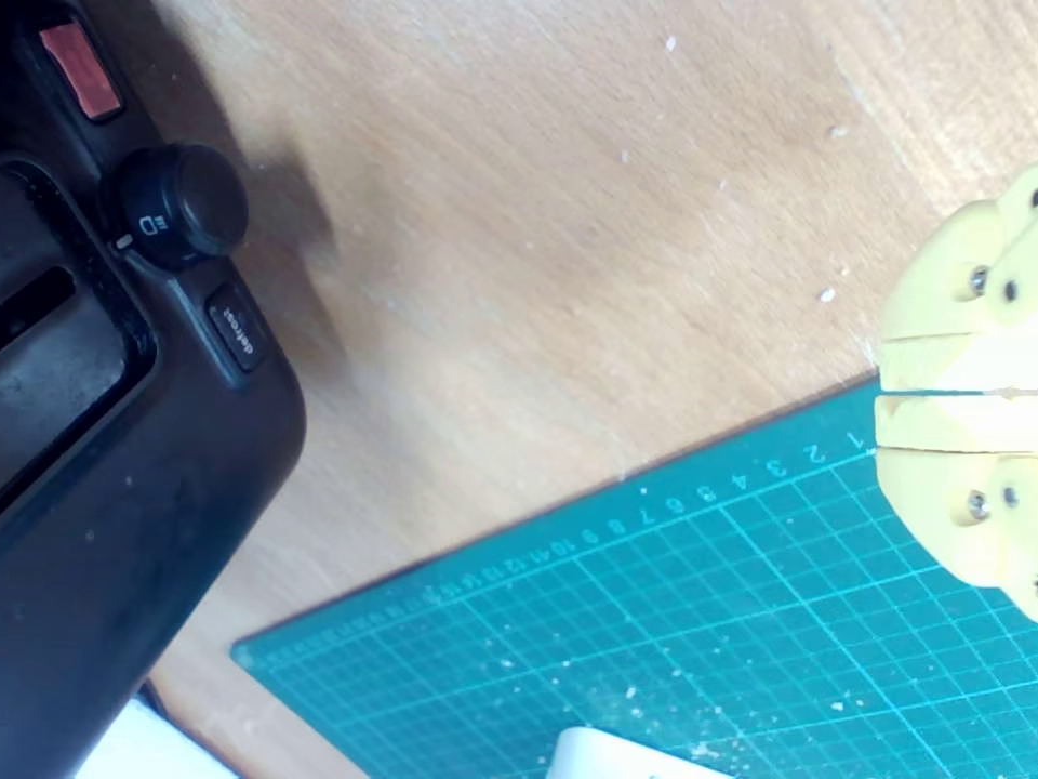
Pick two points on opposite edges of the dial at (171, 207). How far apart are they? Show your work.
True size ≈ 3.7 cm
Opposite edges: (121, 221), (241, 188)
Apparent size = √((241 − 121)² + (221 − 188)²) = 124 px
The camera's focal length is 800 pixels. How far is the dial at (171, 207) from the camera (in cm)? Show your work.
Distance from the camera = focal length × true size ÷ apparent size = 800 × 3.7 ÷ 124 = 23.9 cm
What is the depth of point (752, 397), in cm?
28.1
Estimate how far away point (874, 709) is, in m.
0.347
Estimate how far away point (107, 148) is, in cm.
23.3
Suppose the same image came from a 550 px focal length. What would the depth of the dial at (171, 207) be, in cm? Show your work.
Distance from the camera = focal length × true size ÷ apparent size = 550 × 3.7 ÷ 124 = 16.4 cm
